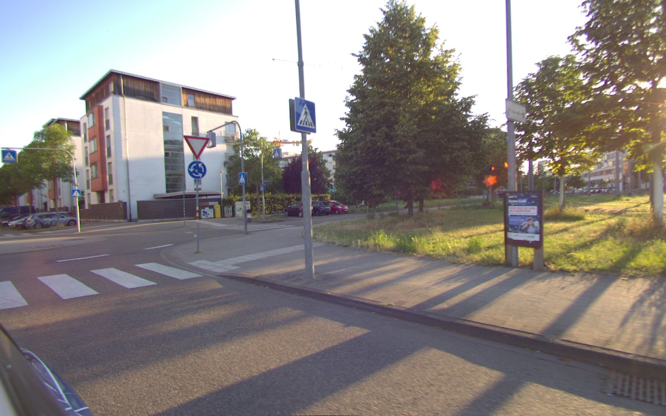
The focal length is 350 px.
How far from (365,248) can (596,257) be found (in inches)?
204

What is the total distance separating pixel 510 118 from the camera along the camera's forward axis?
617 centimetres

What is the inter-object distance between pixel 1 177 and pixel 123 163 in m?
24.2

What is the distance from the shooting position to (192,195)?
3342 centimetres

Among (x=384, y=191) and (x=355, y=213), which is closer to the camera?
(x=384, y=191)

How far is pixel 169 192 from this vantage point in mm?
40214

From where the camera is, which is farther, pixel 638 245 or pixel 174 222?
pixel 174 222

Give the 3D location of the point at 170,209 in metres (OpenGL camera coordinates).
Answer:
(-14.50, -0.20, -31.85)

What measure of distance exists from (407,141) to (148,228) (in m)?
22.2

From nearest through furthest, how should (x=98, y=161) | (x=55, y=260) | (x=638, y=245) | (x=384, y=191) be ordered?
(x=638, y=245)
(x=55, y=260)
(x=384, y=191)
(x=98, y=161)

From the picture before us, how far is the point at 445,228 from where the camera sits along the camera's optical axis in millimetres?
15488

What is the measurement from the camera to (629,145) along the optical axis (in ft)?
32.4

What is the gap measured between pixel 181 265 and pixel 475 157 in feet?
41.9

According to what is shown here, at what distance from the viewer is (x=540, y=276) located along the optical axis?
5943mm

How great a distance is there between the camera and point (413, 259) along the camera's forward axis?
801 cm

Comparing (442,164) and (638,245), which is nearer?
(638,245)

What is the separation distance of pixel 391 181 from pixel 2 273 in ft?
45.7

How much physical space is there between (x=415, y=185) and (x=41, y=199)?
81.3m

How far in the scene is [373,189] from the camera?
17.3m

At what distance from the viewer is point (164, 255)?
12.0 meters

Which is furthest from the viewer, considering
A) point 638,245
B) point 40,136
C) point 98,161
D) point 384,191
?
point 98,161

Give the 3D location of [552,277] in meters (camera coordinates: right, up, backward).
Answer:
(3.77, -1.16, -5.81)

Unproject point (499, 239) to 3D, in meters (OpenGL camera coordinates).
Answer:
(5.18, -0.96, -10.44)
